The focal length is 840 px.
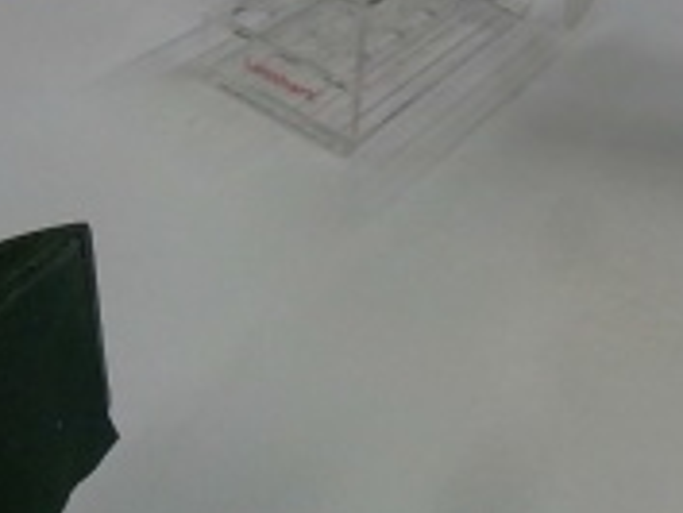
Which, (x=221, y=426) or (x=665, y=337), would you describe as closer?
(x=221, y=426)

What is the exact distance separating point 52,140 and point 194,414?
141 millimetres

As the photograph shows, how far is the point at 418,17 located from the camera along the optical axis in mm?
401

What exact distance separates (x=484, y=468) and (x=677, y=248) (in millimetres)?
130

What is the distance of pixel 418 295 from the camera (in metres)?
0.29

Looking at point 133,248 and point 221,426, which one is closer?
point 221,426

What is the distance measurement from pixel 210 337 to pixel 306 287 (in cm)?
3.8

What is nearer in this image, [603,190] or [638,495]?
[638,495]

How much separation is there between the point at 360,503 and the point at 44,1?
0.949 ft

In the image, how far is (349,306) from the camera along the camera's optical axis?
0.29 m

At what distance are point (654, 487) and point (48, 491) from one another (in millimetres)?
209

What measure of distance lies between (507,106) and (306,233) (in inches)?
4.84

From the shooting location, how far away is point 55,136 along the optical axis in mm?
339

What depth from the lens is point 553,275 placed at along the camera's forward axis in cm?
30.4

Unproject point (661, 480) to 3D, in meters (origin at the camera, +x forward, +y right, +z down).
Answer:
(0.248, 0.098, 0.068)

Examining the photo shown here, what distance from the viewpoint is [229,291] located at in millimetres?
290

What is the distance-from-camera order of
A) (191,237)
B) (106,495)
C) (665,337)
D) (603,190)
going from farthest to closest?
(603,190)
(191,237)
(665,337)
(106,495)

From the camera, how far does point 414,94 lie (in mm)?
373

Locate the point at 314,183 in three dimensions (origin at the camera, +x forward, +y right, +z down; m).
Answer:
(0.330, -0.010, -0.029)

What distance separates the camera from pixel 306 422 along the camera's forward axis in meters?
0.26

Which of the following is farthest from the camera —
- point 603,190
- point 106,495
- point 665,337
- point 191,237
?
point 603,190

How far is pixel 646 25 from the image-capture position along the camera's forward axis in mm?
432

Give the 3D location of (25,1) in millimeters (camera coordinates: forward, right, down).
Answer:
(403, -146, -119)
